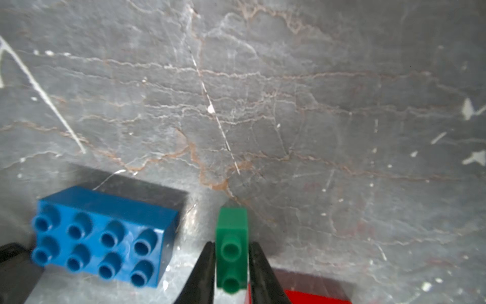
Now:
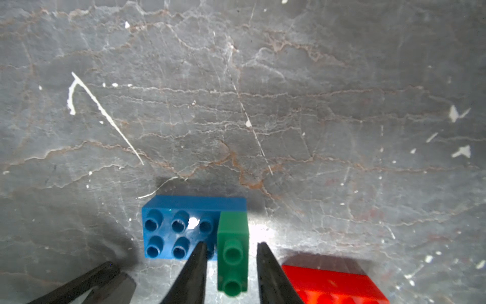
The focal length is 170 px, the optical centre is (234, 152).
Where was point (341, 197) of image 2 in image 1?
[322, 206]
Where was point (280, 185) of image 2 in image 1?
[248, 186]
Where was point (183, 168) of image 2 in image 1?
[132, 159]
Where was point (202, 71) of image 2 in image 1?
[154, 40]
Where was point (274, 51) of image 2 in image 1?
[244, 18]
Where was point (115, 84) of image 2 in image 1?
[49, 52]
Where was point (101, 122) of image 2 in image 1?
[33, 99]
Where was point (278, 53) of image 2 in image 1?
[248, 21]
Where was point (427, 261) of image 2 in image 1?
[424, 289]
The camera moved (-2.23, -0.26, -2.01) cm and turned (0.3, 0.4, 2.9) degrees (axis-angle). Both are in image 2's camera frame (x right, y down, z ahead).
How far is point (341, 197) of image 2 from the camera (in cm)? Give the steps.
Same point in image 1: (322, 206)
Lens distortion: small
With the camera's turn undone = (322, 206) rotated by (-0.3, -0.4, -2.9) degrees = (323, 202)
Disparity in x = 323 - 341 = -18 px
Pixels from centre = 323 - 234 = 89 px
Depth = (focal length * move right - pixels from centre * move ahead) / disparity = (170 * (-2.23) - 89 * (-2.01)) / (-18) = (-379.1 - (-178.89)) / (-18) = -200.21 / (-18) = 11.1 cm
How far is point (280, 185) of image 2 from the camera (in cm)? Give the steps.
Same point in image 1: (248, 186)
Lens distortion: small
With the camera's turn undone = (248, 186) rotated by (-0.3, -0.4, -2.9) degrees = (249, 186)
Disparity in x = 249 - 280 = -31 px
Pixels from centre = 249 - 234 = 15 px
Depth = (focal length * move right - pixels from centre * move ahead) / disparity = (170 * (-2.23) - 15 * (-2.01)) / (-31) = (-379.1 - (-30.15)) / (-31) = -348.95 / (-31) = 11.3 cm
